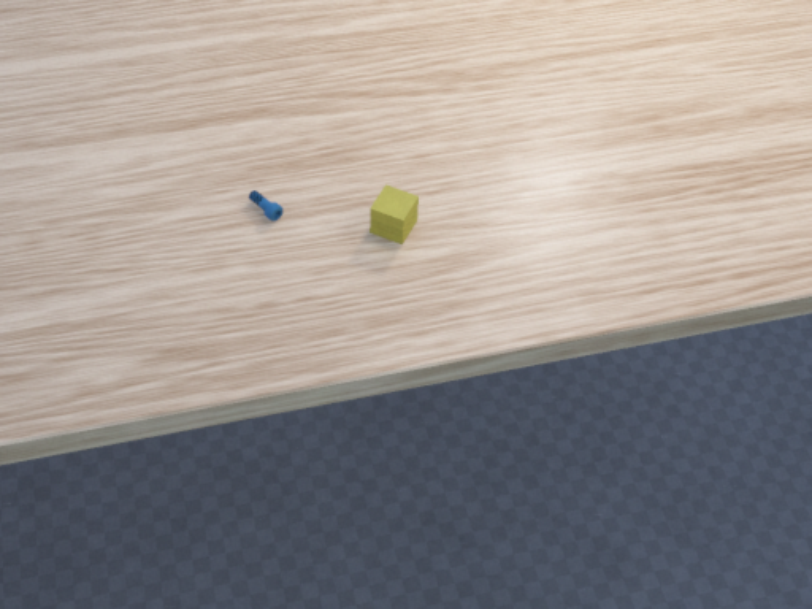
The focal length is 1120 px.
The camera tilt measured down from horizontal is 52 deg.
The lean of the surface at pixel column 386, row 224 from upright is 1 deg.
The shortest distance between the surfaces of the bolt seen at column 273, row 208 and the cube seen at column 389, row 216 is 79 millimetres.
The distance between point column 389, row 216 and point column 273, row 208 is 104 millimetres.
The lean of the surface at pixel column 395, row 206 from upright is 89 deg.
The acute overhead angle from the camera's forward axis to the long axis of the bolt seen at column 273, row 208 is 47 deg.
